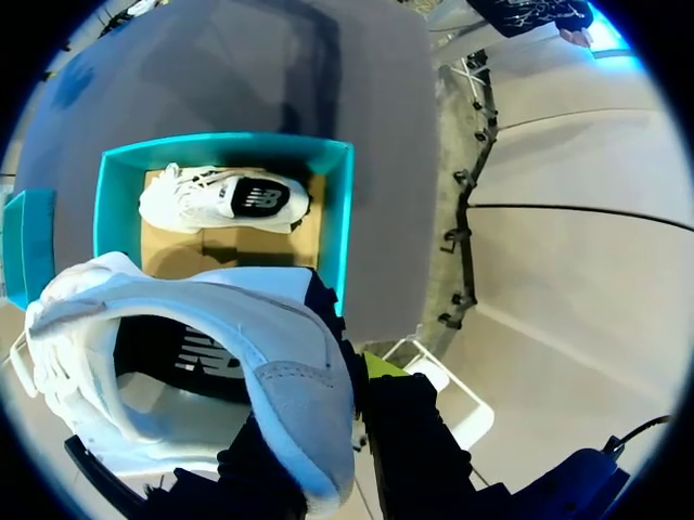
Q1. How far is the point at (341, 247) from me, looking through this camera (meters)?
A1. 0.272

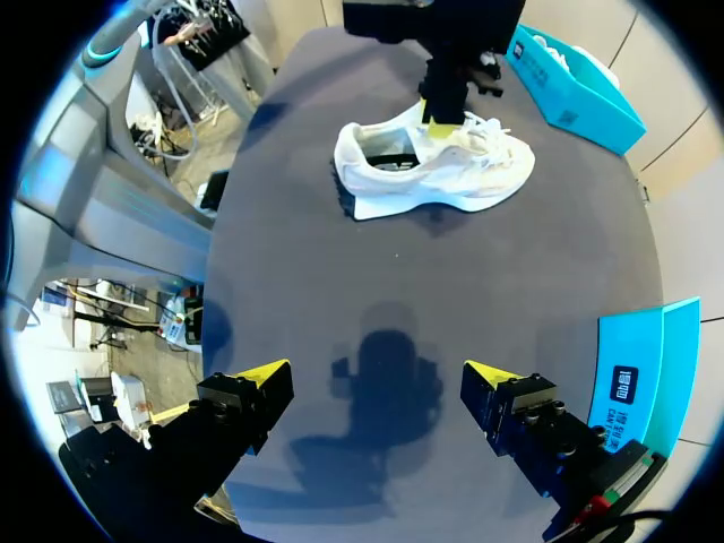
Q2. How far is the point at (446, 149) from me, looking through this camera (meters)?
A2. 0.204

